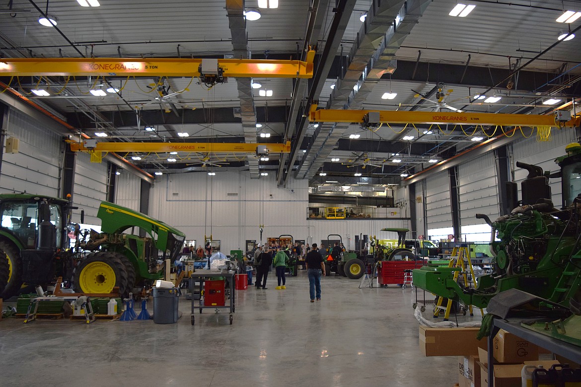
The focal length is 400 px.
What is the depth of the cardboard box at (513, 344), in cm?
296.1
